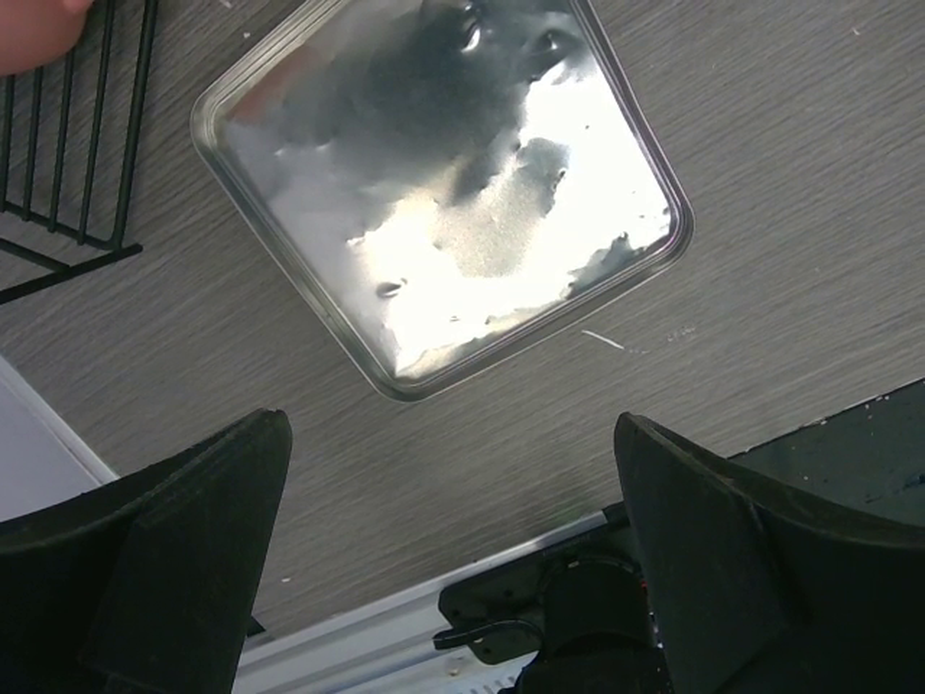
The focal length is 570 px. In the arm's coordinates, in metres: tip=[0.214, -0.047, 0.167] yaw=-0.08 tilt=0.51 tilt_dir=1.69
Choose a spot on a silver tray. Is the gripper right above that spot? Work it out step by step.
Silver tray: at (448, 166)
Where the gripper would land: (487, 275)
Offset right in the image: about -0.018 m
Offset up in the image: about 0.054 m
Image right, in the arm's axes = (cos(yaw), sin(yaw)) = (cos(-0.08), sin(-0.08)) = (0.997, -0.080)
Image up, in the arm's axes = (-sin(yaw), cos(yaw)) = (0.080, 0.997)
Move = offset right * image right + offset up * image up = -0.018 * (0.997, -0.080) + 0.054 * (0.080, 0.997) = (-0.014, 0.055) m
New position = tip + move = (0.214, -0.047) + (-0.014, 0.055) = (0.200, 0.008) m
Length of the move = sqrt((-0.014)^2 + 0.055^2) = 0.057 m
Lined up (within 0.02 m)? 0.057 >= 0.02, so no
